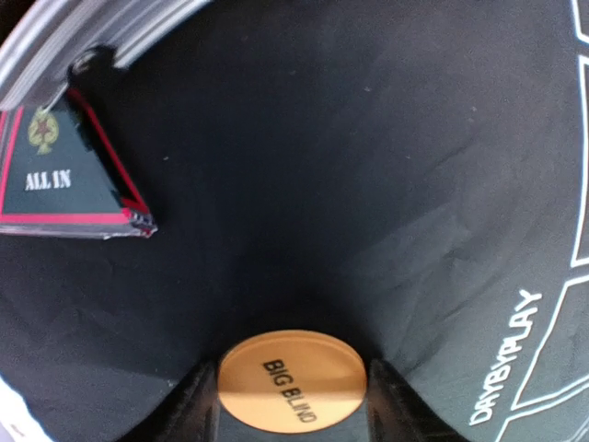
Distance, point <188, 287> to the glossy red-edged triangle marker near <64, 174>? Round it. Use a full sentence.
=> A straight line from point <188, 287> to the glossy red-edged triangle marker near <64, 174> would be 5 centimetres long.
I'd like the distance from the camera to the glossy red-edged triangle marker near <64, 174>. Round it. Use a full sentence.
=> In this image, the depth of the glossy red-edged triangle marker near <64, 174> is roughly 7 centimetres.
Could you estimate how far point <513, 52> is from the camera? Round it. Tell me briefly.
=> Point <513, 52> lies at roughly 6 centimetres from the camera.
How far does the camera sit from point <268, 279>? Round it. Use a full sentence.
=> The estimated depth of point <268, 279> from the camera is 8 centimetres.
